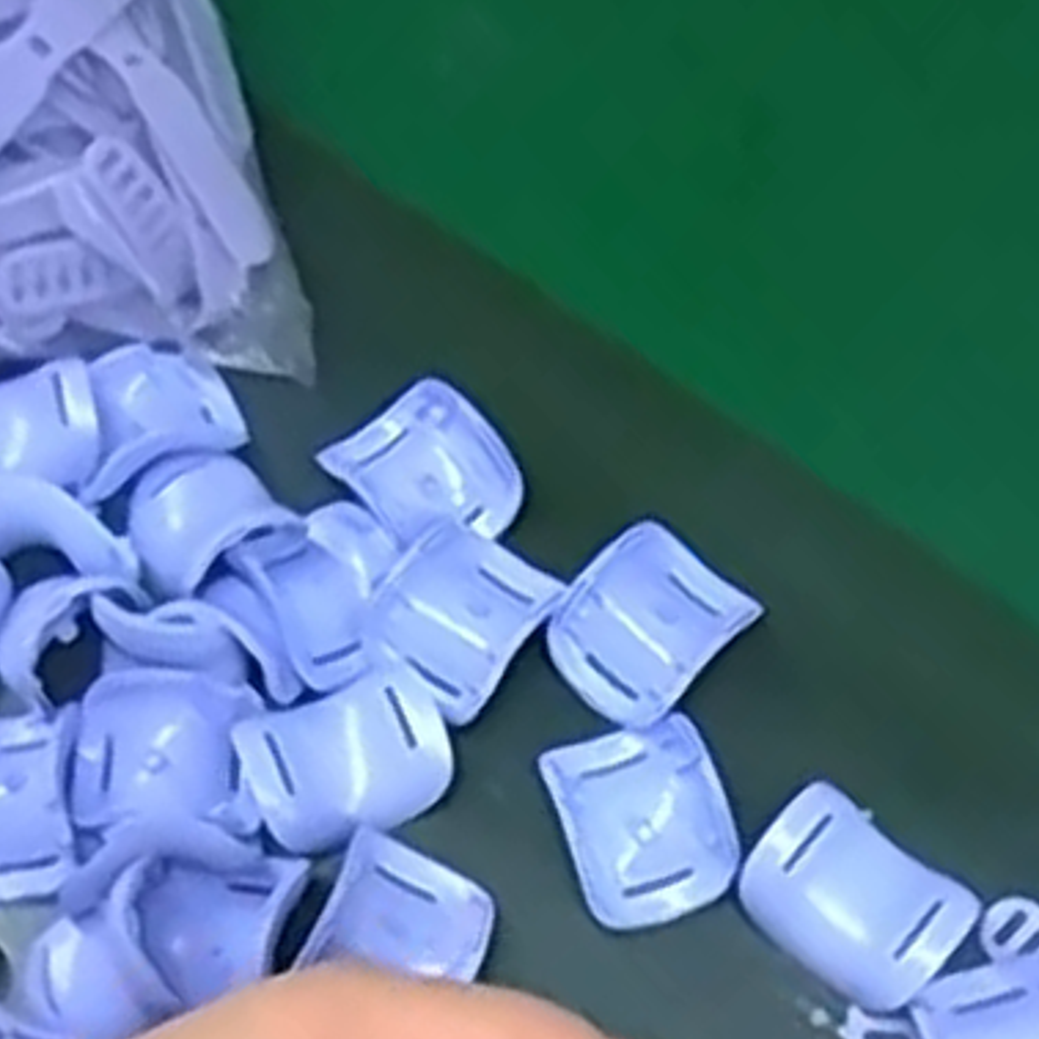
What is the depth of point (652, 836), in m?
0.35
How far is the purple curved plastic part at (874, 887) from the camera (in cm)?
34.7
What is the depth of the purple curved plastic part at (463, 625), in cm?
37.4
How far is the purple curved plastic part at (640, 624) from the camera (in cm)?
37.4
